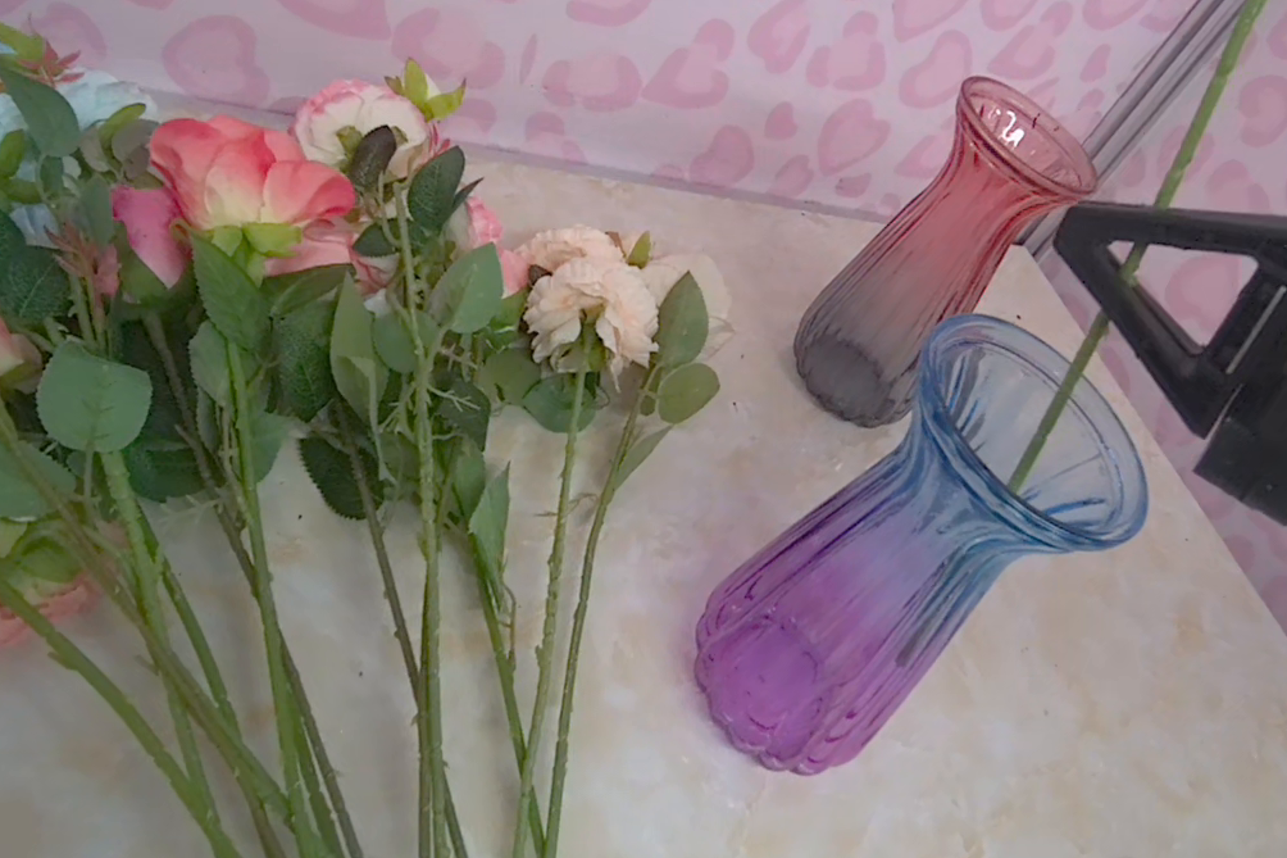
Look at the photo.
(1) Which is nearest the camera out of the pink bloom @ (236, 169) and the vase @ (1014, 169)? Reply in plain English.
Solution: The pink bloom is in front.
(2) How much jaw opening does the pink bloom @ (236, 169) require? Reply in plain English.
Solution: roughly 1.9 inches
